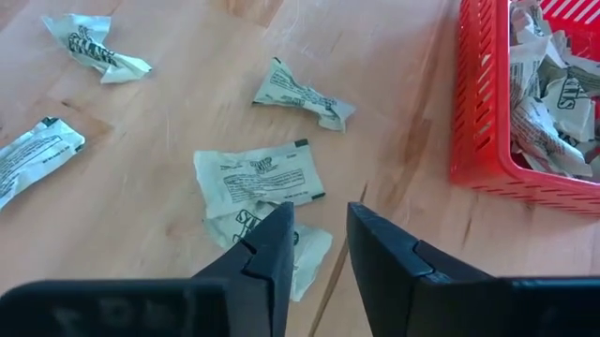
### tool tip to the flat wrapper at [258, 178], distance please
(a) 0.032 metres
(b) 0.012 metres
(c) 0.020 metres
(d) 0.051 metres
(d)

